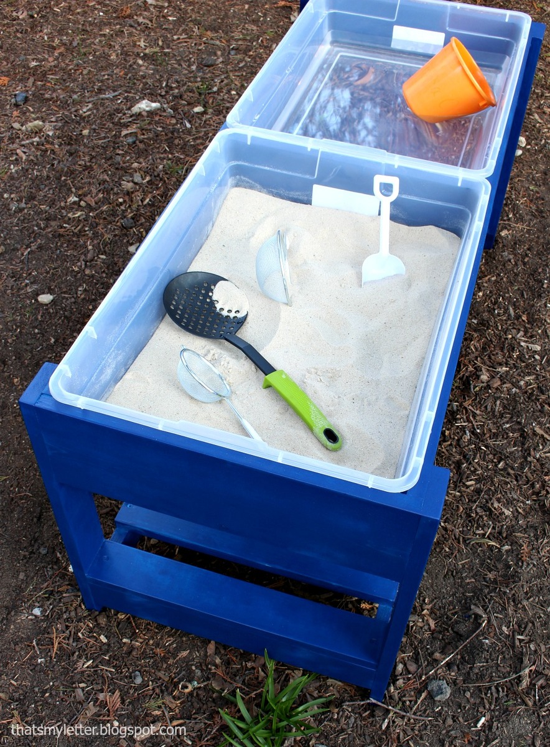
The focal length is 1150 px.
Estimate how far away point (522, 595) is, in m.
1.630
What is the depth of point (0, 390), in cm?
182.9
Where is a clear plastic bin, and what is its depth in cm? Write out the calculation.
Position in the image: (190, 236)
Edges: (55, 371), (485, 210)
Apparent size = sqrt((485 - 55)^2 + (371 - 210)^2) = 459 px
True size: about 60.6 cm
Depth = focal length * true size / apparent size = 1150 * 60.6 / 459 = 151.8 cm
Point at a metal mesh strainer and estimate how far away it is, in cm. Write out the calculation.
Position in the image: (208, 384)
Edges: (180, 352), (262, 441)
Apparent size = sqrt((262 - 180)^2 + (441 - 352)^2) = 121 px
True size: about 14.8 cm
Depth = focal length * true size / apparent size = 1150 * 14.8 / 121 = 140.7 cm
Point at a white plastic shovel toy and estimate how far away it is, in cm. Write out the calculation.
Position in the image: (384, 254)
Edges: (381, 279), (387, 176)
Apparent size = sqrt((387 - 381)^2 + (279 - 176)^2) = 103 px
True size: about 14.0 cm
Depth = focal length * true size / apparent size = 1150 * 14.0 / 103 = 156.3 cm
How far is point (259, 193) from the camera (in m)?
1.688
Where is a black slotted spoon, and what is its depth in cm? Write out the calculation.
Position in the image: (225, 322)
Edges: (178, 276), (340, 445)
Apparent size = sqrt((340 - 178)^2 + (445 - 276)^2) = 234 px
True size: about 30.5 cm
Depth = focal length * true size / apparent size = 1150 * 30.5 / 234 = 149.9 cm
